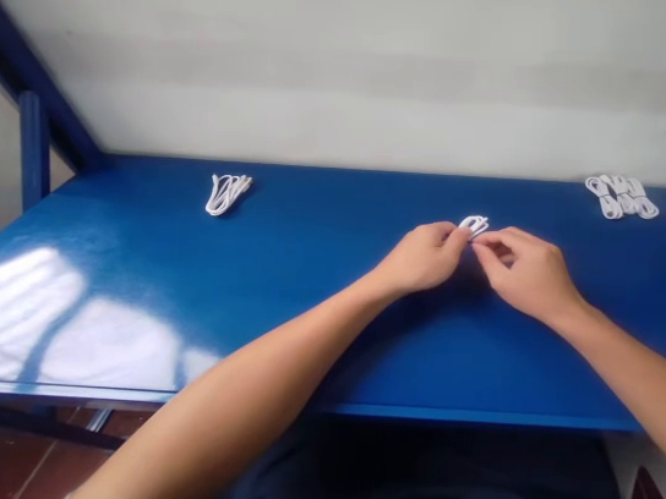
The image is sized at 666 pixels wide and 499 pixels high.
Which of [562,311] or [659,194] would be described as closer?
[562,311]

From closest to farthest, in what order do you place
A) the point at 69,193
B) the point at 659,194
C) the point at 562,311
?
1. the point at 562,311
2. the point at 659,194
3. the point at 69,193

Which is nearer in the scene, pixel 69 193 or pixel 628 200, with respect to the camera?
pixel 628 200

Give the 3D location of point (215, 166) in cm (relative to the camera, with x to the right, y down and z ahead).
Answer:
(-17.9, -17.1, 61.6)

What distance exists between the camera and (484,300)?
38.1 centimetres

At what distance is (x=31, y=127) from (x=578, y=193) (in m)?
0.78

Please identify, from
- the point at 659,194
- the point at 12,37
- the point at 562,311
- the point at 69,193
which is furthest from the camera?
the point at 69,193

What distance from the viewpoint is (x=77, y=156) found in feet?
2.09

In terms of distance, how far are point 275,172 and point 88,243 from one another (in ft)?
0.83

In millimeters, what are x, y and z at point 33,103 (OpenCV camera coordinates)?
(-396, -261, 540)

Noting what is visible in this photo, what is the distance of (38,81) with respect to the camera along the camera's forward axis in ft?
1.70

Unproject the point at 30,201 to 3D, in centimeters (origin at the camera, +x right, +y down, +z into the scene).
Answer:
(-42.0, -9.7, 61.5)

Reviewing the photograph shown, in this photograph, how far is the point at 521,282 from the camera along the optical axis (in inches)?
14.04

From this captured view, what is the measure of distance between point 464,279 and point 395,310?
3.07 inches

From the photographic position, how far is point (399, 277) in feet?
1.20

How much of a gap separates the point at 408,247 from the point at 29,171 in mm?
552

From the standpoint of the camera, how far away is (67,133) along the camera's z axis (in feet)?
1.95

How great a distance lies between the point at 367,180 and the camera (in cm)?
58.3

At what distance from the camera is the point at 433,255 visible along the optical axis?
1.214ft

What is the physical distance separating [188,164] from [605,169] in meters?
0.65

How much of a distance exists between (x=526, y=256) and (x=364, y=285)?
153 mm

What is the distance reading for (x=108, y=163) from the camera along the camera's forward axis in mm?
655
